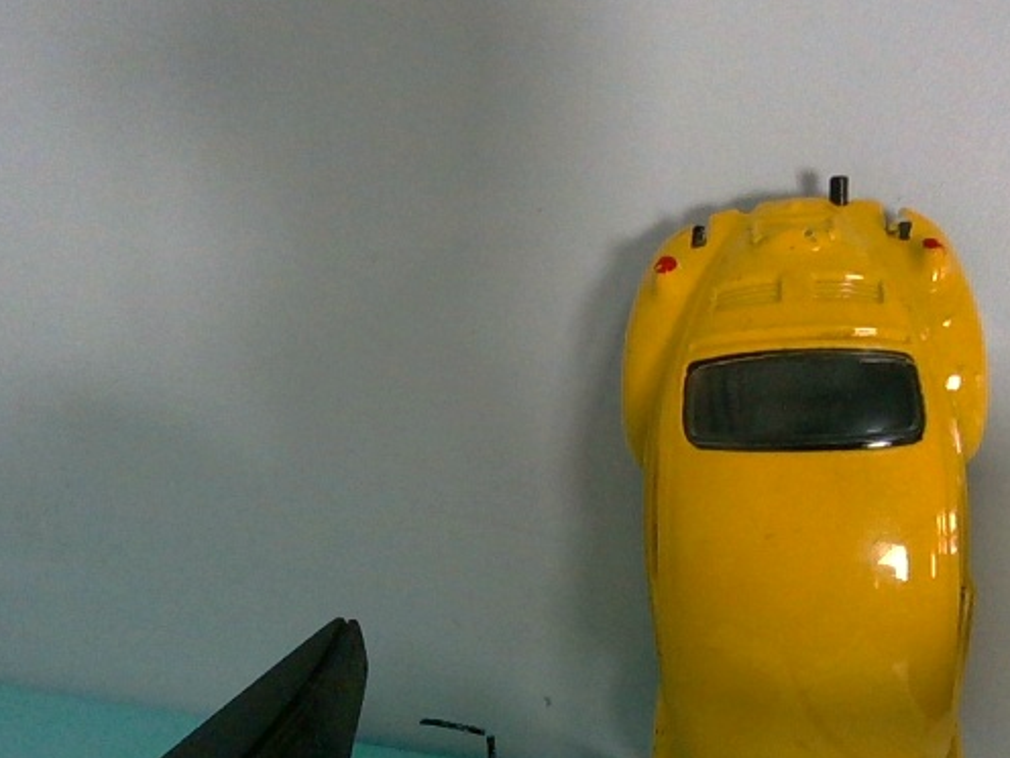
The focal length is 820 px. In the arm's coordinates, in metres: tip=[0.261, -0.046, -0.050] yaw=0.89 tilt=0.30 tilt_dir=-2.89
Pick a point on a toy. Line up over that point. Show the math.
Toy: pixel (811, 567)
Where the gripper would land: (677, 625)
Gap right in the image ≈ 0.015 m
Gap up in the image ≈ 0.016 m
Image right, in the arm's axes = (cos(yaw), sin(yaw)) = (cos(0.89), sin(0.89)) = (0.629, 0.777)
Image up, in the arm's axes = (-sin(yaw), cos(yaw)) = (-0.777, 0.629)
Move = gap right × image right + gap up × image up = 0.015 × (0.629, 0.777) + 0.016 × (-0.777, 0.629) = (-0.003, 0.022) m
Target = tip + move = (0.261, -0.046) + (-0.003, 0.022) = (0.258, -0.024) m
Distance to move = √((-0.003)² + 0.022²) = 0.022 m
Already lined up (within 0.02 m)? 0.022 ≥ 0.02, so no
